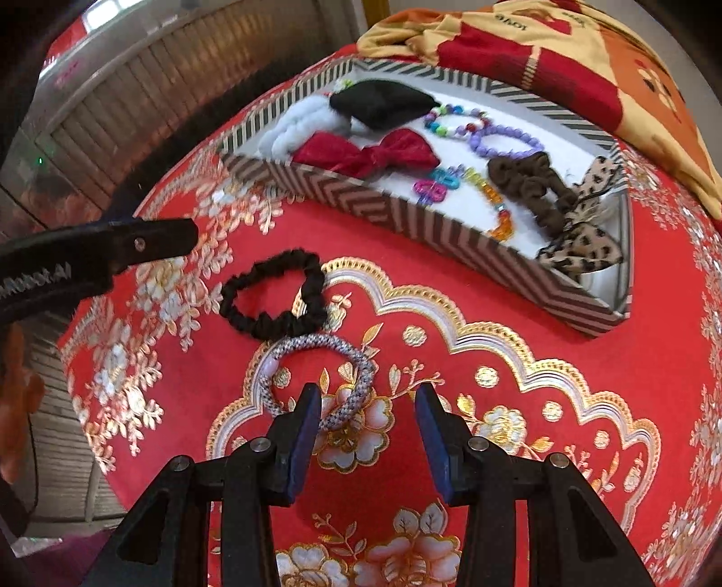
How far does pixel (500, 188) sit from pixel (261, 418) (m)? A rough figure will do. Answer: 0.21 m
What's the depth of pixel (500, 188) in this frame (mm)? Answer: 163 mm
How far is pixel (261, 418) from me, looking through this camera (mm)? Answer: 144 mm
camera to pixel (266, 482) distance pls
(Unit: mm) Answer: 66 mm
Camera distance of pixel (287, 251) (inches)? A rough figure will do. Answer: 7 in
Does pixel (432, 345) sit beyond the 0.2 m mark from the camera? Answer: no
